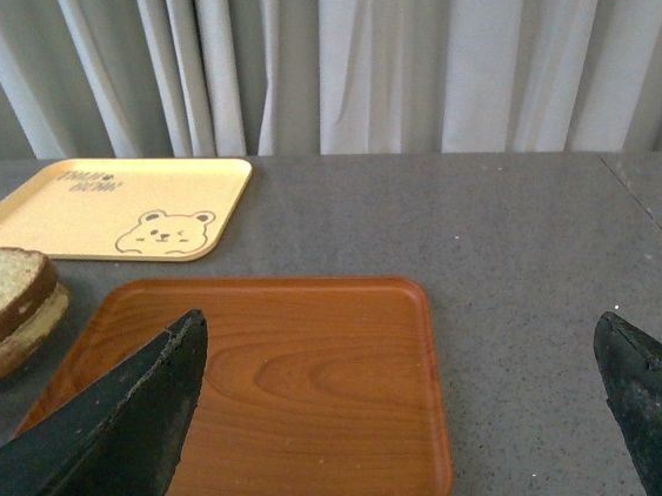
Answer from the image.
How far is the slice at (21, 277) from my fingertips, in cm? I'd put it at 38.9 centimetres.
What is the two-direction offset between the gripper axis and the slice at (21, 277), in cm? Shift 28.1 centimetres left and 15.6 centimetres down.
